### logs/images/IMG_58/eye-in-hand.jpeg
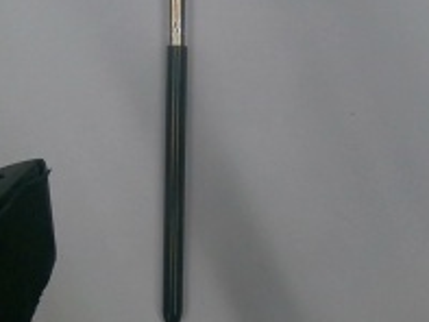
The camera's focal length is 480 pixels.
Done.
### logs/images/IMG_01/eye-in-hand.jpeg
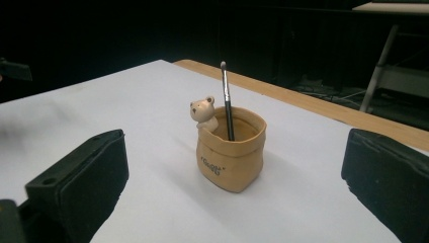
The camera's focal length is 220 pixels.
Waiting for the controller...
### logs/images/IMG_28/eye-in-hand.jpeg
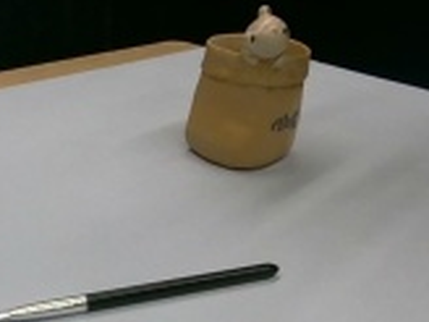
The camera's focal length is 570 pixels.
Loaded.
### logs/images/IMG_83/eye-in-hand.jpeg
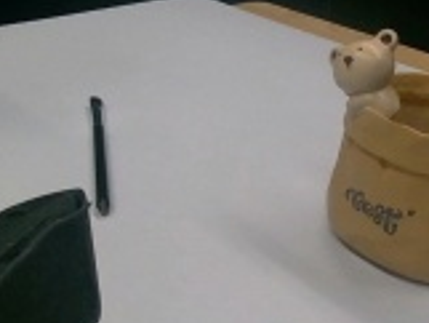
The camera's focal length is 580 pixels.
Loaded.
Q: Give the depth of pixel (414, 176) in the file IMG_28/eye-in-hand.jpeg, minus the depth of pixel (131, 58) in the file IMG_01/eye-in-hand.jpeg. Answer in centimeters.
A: -56.4 cm
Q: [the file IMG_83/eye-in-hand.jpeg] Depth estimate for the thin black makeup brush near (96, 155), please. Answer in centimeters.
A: 37.3 cm
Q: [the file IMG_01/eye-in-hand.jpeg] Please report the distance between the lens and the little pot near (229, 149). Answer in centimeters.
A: 22.4 cm
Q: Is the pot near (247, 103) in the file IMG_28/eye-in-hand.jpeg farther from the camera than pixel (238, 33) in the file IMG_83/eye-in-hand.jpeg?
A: No
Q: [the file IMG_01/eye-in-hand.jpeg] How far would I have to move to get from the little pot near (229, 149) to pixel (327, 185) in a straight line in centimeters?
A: 13.6 cm
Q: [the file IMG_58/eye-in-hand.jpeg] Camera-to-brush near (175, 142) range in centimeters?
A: 17.1 cm
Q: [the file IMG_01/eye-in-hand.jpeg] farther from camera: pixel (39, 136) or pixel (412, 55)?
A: Pixel (412, 55)
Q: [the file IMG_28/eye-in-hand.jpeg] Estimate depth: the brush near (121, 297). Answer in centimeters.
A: 25.3 cm
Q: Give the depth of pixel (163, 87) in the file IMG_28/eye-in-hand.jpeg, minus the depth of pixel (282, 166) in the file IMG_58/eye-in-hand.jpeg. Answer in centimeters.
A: 38.7 cm
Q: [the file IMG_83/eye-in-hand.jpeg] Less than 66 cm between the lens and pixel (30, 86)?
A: Yes
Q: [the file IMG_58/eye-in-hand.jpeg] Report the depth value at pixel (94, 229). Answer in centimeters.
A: 17.5 cm
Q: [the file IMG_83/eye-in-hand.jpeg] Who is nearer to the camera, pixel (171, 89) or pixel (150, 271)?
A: Pixel (150, 271)
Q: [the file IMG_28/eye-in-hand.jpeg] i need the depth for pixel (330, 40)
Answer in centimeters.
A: 99.1 cm
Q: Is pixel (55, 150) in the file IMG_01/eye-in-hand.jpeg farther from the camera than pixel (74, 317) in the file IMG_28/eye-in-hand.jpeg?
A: Yes
